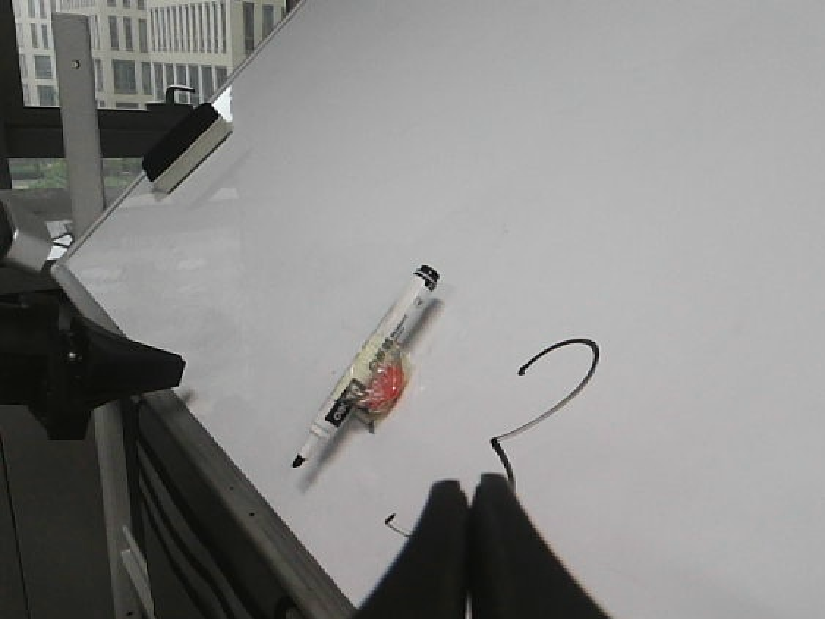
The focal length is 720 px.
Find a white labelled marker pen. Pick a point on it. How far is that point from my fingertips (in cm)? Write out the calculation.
Where the fingertips would meet: at (478, 531), depth ~ 11.7 cm
White labelled marker pen: at (399, 321), depth ~ 41.5 cm
Forward = object depth - fingertip depth = 41.5 - 11.7 = 29.8 cm
Right of the fingertips ~ -4.4 cm
Down from the fingertips ~ -4.0 cm
Total distance = sqrt(forward**2 + right**2 + down**2) = sqrt(29.8**2 + (-4.4)**2 + (-4.0)**2) = 30.4 cm
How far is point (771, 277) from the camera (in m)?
0.32
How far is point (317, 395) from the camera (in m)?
0.46
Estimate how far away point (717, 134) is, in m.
0.39
